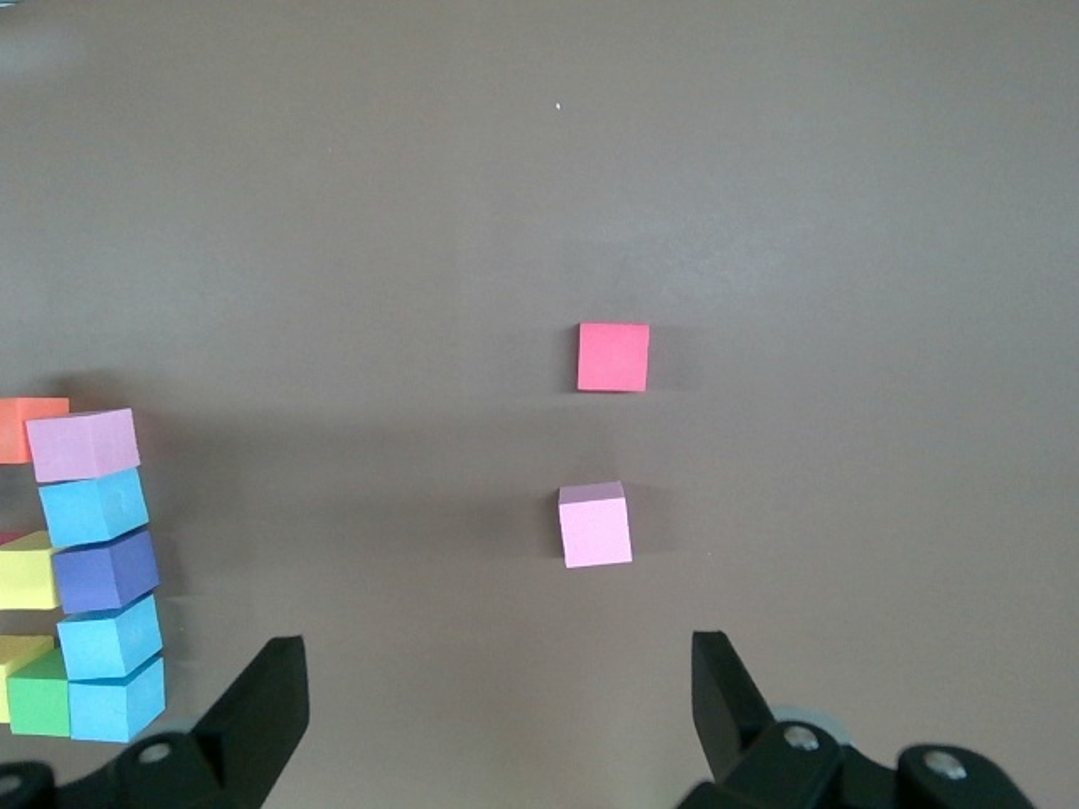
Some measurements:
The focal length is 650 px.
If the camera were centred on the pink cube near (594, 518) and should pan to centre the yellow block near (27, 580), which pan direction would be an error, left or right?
right
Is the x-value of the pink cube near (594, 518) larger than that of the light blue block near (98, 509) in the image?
yes
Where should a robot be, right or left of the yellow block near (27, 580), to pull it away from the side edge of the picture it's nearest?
right
